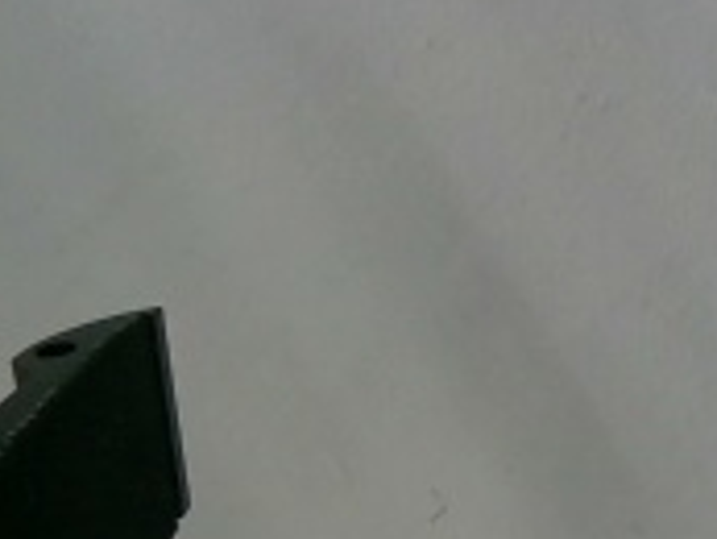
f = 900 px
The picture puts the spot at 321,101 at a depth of 23.0 cm.
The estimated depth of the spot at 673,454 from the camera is 23.2 cm.
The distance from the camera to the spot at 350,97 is 23.0 cm.
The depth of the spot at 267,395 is 23.6 cm.
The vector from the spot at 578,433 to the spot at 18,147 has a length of 15.7 cm.
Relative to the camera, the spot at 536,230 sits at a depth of 22.9 cm.
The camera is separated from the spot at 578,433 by 23.3 cm.
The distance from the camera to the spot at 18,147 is 23.4 cm.
